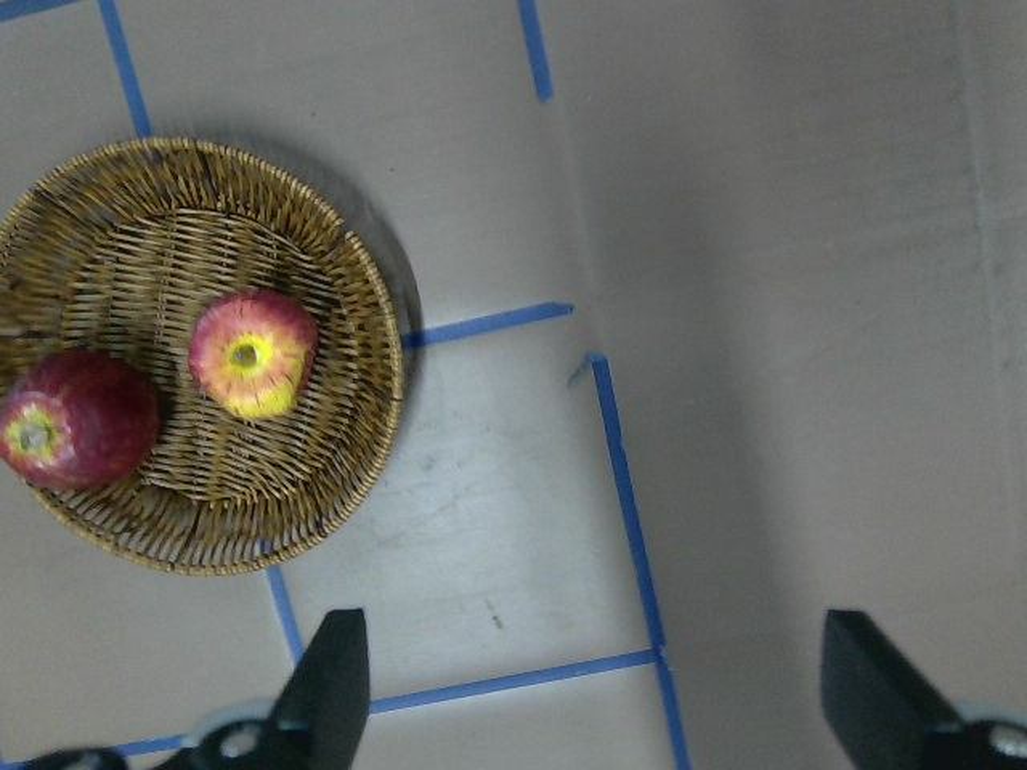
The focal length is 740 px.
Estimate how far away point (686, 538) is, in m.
0.48
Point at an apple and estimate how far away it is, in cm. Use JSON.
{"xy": [81, 421], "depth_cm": 39.7}
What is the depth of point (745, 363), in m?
0.46
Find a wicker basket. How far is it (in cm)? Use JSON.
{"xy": [140, 231], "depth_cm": 44.7}
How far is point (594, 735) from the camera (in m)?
0.51
